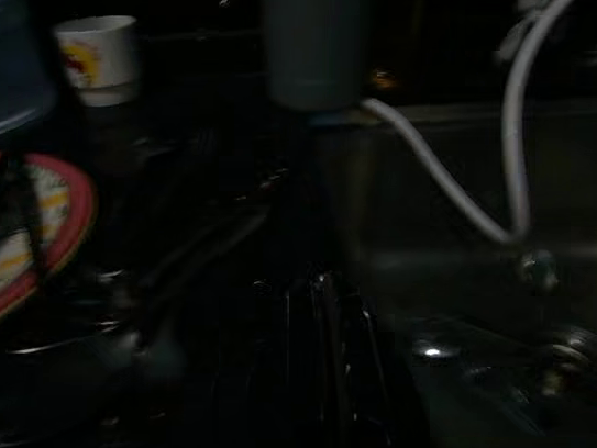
What's the spatial distance between pixel <329, 301> and pixel <227, 256>?
[1] 111 mm [2] 192 mm
Answer: 2
Compared with pixel <227, 256>, is pixel <67, 36> farther from the camera?
[1] Yes [2] No
Answer: 1
Estimate the real-world distance between pixel <462, 403> and pixel <141, 367>.
[1] 179 mm [2] 94 mm [3] 343 mm
Answer: 3
Which is farther away in this picture, pixel <141, 367> or pixel <338, 354>?
[1] pixel <338, 354> [2] pixel <141, 367>
Answer: 2
Using depth, how far is pixel <338, 354> from pixel <67, 36>?
[1] 111 mm [2] 229 mm [3] 54 mm [4] 471 mm
Answer: 4
I want to know how far pixel <422, 137> is from the camera.
[1] 492 mm [2] 248 mm
Answer: 1
Estimate the camera's range to pixel <329, 301>.
[1] 185 mm [2] 24 mm [3] 94 mm [4] 48 mm
Answer: 3
What depth would a depth sensor at the camera report for pixel <462, 403>?
[1] 720 mm [2] 440 mm
Answer: 2
